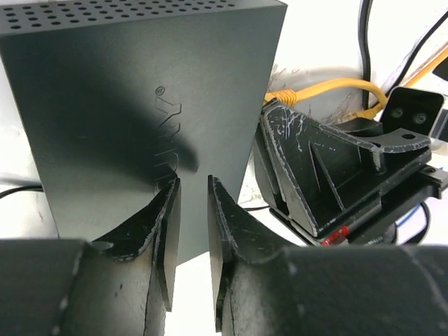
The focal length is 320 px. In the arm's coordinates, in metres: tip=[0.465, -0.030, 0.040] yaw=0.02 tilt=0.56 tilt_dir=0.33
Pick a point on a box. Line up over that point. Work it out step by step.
Box: at (134, 102)
Going straight down, the gripper lands at: (188, 179)
Offset right in the picture ≈ -0.021 m
Offset up in the picture ≈ 0.051 m
Picture right, in the arm's axes = (cos(yaw), sin(yaw)) = (cos(0.02), sin(0.02)) = (1.000, 0.020)
Picture up, in the arm's axes = (-sin(yaw), cos(yaw)) = (-0.020, 1.000)
Move = offset right × picture right + offset up × picture up = -0.021 × (1.000, 0.020) + 0.051 × (-0.020, 1.000) = (-0.022, 0.051) m
Target = tip + move = (0.465, -0.030) + (-0.022, 0.051) = (0.443, 0.021) m
Length of the move = √((-0.022)² + 0.051²) = 0.056 m
Lined up to begin with (within 0.02 m)? 0.056 ≥ 0.02, so no
